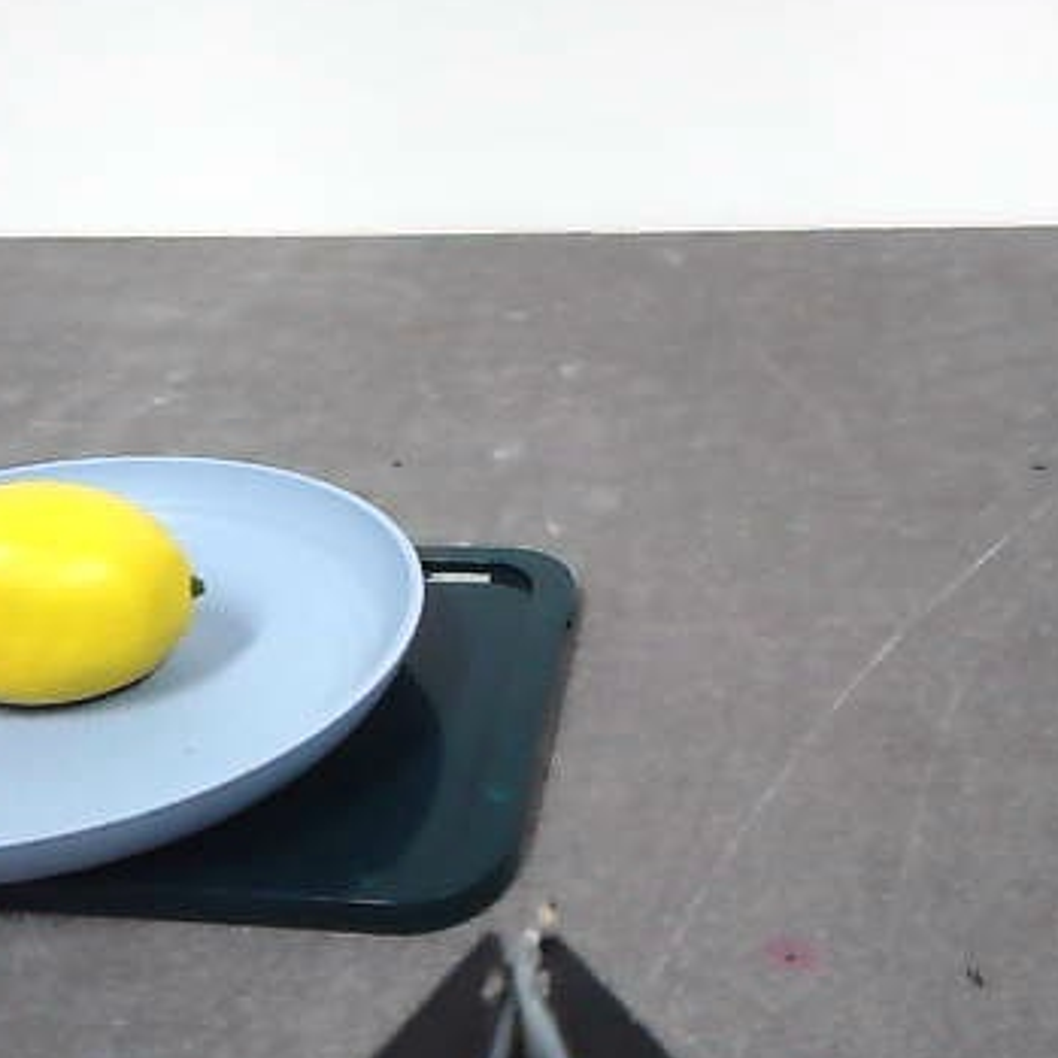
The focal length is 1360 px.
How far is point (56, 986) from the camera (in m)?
0.291
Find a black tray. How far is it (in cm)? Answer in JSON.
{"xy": [404, 832], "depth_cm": 31.8}
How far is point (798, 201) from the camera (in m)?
0.700
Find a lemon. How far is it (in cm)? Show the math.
Position in the image: (19, 589)
Edges: (21, 484), (48, 701)
Size in the image = √((48 − 21)² + (701 − 484)²) = 219 px
Real size ≈ 5.5 cm
Depth = focal length × real size ÷ size in the image = 1360 × 5.5 ÷ 219 = 34.2 cm
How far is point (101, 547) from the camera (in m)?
0.338
